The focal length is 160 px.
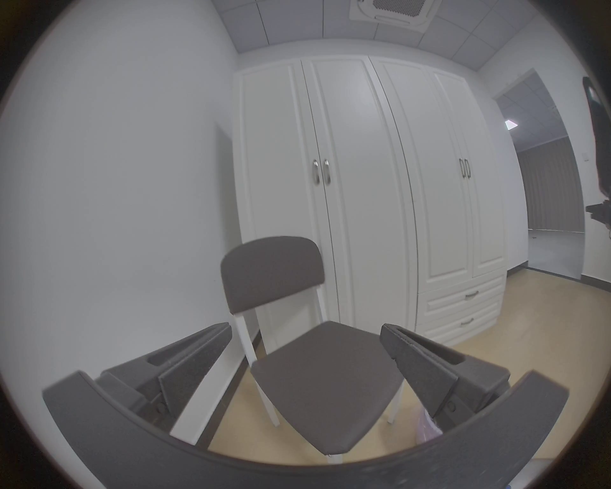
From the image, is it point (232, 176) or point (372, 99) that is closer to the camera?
point (372, 99)

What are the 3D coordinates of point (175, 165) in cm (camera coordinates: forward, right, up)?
(55.4, -55.7, 34.2)

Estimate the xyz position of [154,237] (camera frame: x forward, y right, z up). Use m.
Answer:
(0.451, -0.521, 0.026)

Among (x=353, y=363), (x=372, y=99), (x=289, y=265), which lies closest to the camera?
(x=353, y=363)

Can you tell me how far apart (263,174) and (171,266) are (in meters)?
0.538

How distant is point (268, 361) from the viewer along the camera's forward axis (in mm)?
433

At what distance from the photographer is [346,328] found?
1.845ft

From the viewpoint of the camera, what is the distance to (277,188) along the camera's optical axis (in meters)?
0.688

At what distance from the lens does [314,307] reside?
0.722 m

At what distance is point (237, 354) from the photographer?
2.738 feet

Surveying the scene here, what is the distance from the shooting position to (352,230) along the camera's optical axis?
2.248 ft

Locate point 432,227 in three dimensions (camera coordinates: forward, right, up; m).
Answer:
(0.656, 0.609, 0.081)

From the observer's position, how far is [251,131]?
666 mm

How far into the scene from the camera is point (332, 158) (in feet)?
2.161

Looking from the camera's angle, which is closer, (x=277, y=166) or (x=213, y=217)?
(x=277, y=166)

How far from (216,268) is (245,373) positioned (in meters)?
0.685

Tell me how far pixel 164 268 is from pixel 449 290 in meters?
1.292

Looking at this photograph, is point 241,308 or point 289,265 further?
point 289,265

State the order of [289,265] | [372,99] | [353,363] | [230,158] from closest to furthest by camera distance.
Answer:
1. [353,363]
2. [289,265]
3. [372,99]
4. [230,158]

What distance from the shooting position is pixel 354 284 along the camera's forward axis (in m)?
0.707

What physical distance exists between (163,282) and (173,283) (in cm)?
5.2

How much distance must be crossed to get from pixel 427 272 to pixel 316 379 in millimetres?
689

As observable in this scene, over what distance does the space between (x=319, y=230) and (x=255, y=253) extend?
30.7 cm
